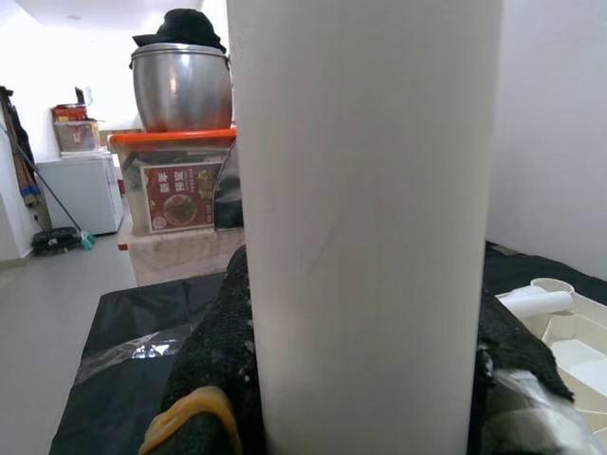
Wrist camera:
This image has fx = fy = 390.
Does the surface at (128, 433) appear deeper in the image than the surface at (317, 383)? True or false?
True
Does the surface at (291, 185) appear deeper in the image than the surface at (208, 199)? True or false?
False
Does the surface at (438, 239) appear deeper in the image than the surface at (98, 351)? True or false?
False
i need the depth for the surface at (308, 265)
0.061 m
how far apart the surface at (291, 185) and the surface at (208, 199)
1.142 m
